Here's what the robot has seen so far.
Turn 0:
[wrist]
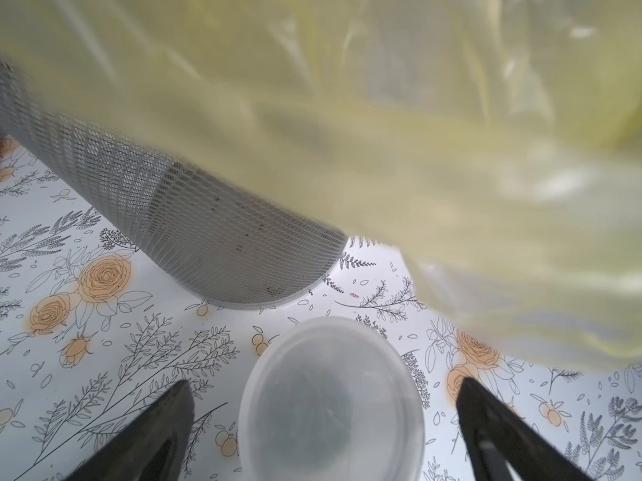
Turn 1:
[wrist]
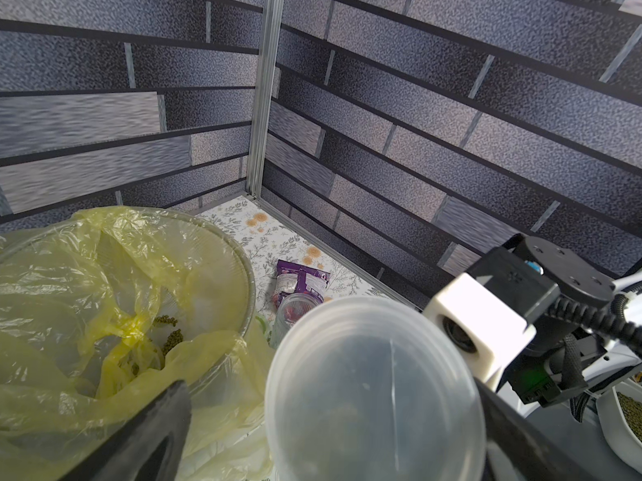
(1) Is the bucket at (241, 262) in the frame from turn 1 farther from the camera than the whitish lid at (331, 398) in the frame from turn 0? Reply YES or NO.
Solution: YES
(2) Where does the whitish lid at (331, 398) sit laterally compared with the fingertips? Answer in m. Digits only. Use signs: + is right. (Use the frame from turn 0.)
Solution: +0.003
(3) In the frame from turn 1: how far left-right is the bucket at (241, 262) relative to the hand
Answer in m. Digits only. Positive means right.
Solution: -0.094
